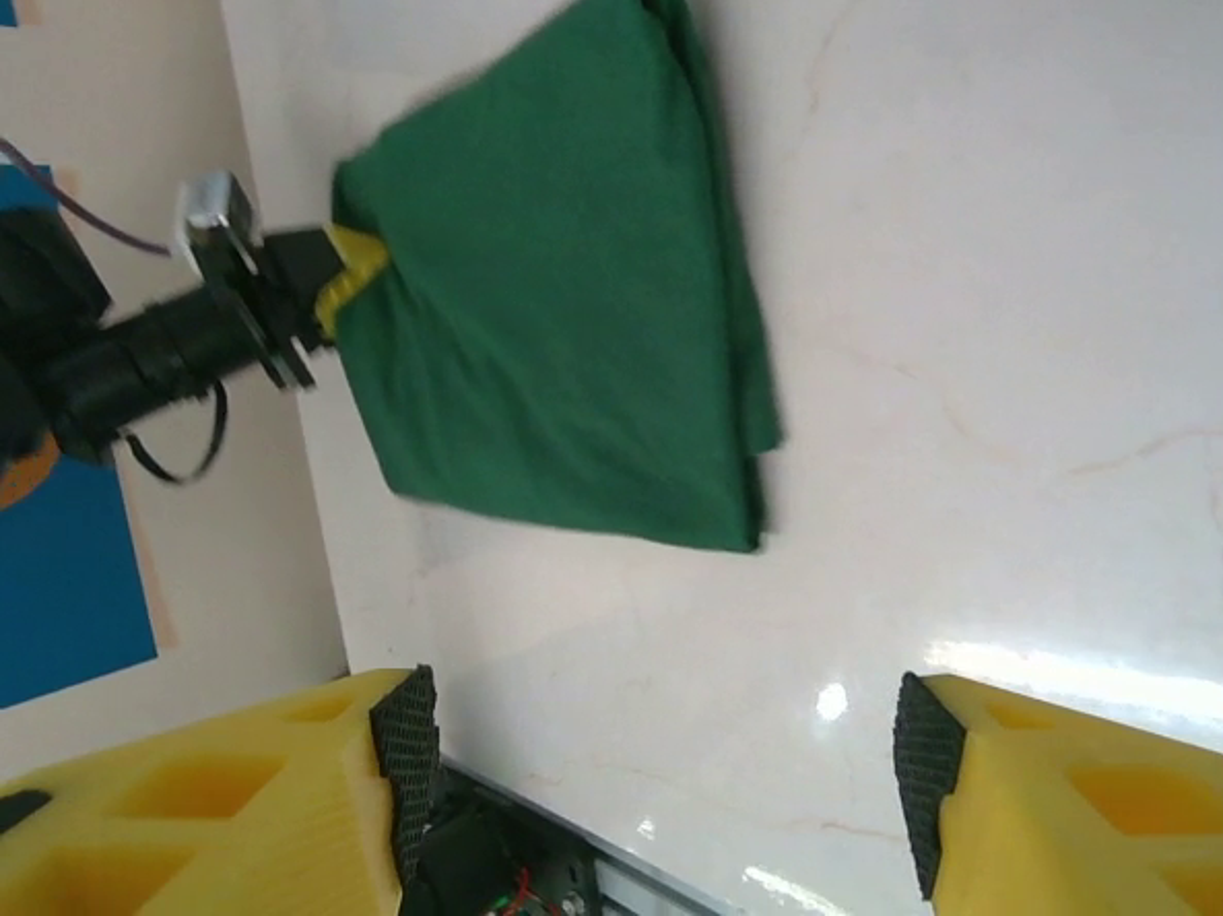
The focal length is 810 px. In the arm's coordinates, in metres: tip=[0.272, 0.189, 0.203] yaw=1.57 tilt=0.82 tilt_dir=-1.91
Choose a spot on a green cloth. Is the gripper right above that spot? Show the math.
Green cloth: pixel (557, 360)
Going straight down, the gripper lands at: (1151, 437)
Offset right in the image ≈ -0.249 m
Offset up in the image ≈ -0.003 m
Image right, in the arm's axes = (cos(yaw), sin(yaw)) = (cos(1.57), sin(1.57)) = (0.001, 1.000)
Image up, in the arm's axes = (-sin(yaw), cos(yaw)) = (-1.000, 0.001)
Move = offset right * image right + offset up * image up = -0.249 * (0.001, 1.000) + (-0.003) * (-1.000, 0.001) = (0.003, -0.249) m
Goal = tip + move = (0.272, 0.189) + (0.003, -0.249) = (0.275, -0.060) m
Distance to move = sqrt(0.003^2 + (-0.249)^2) = 0.249 m
Lined up (within 0.02 m)? 0.249 >= 0.02, so no
